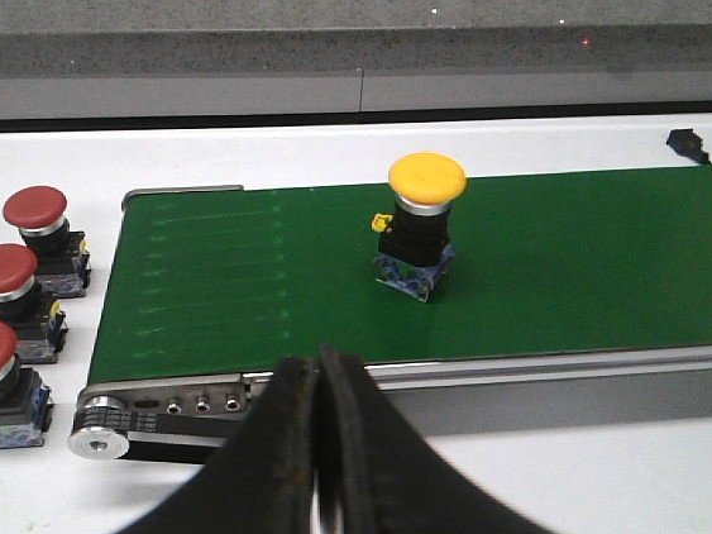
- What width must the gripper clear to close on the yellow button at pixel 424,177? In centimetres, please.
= 3.7
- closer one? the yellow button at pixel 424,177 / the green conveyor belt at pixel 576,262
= yellow button
